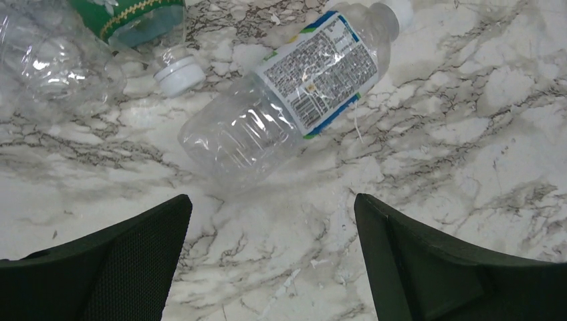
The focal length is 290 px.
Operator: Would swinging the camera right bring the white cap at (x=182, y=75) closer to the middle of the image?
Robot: no
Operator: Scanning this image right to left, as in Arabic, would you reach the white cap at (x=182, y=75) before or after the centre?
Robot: after
